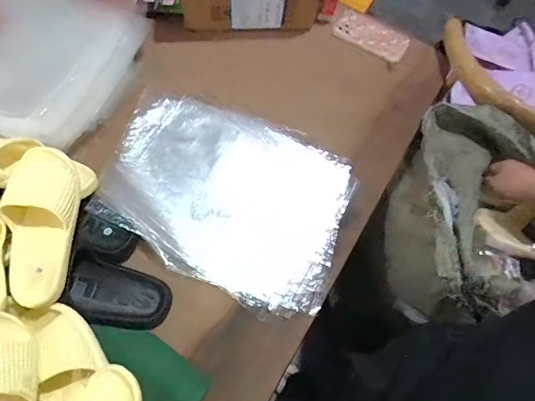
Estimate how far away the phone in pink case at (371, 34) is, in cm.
89.9
